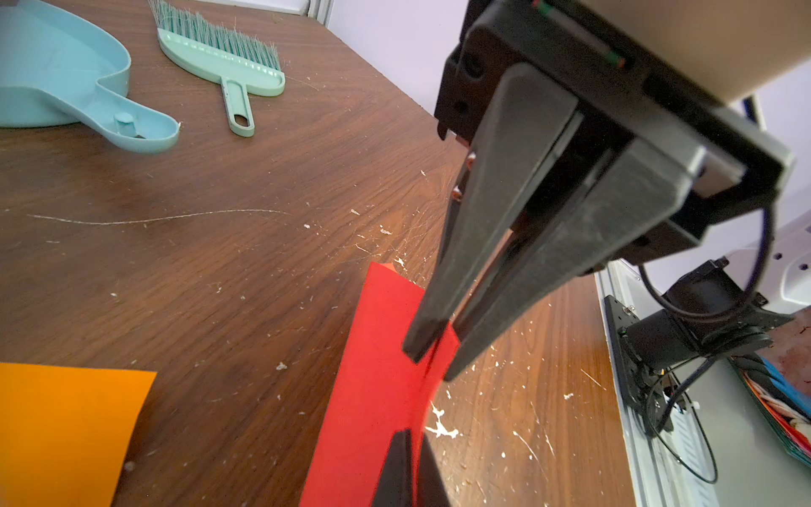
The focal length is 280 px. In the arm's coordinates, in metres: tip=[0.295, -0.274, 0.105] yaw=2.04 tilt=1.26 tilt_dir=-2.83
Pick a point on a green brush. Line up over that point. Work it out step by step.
Green brush: pixel (226, 57)
Spot straight below the gripper: (406, 437)
Offset right in the picture ≈ -0.188 m
Offset up in the picture ≈ 0.349 m
Picture right, in the arm's axes = (cos(yaw), sin(yaw)) = (cos(2.04), sin(2.04)) = (-0.452, 0.892)
Picture up, in the arm's axes = (-sin(yaw), cos(yaw)) = (-0.892, -0.452)
Move = offset right × picture right + offset up × picture up = -0.188 × (-0.452, 0.892) + 0.349 × (-0.892, -0.452) = (-0.226, -0.325) m
Target = tip + move = (0.295, -0.274) + (-0.226, -0.325) = (0.069, -0.599) m
Distance to move = √((-0.226)² + (-0.325)²) = 0.396 m
Lined up before the move (within 0.02 m)? 0.396 ≥ 0.02, so no
